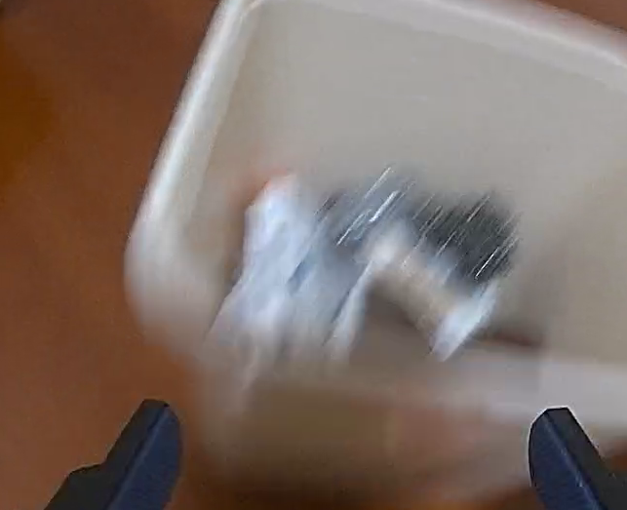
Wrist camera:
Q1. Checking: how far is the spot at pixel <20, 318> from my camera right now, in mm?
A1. 439 millimeters from the camera.

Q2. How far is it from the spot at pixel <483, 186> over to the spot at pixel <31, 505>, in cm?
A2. It's about 40.2 centimeters.

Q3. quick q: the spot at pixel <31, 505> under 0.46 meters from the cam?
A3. yes

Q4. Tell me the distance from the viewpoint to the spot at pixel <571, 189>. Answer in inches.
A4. I'd estimate 15.8 inches.

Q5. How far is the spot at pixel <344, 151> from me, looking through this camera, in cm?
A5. About 39.5 centimeters from the camera.

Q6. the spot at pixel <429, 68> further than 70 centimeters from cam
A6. no

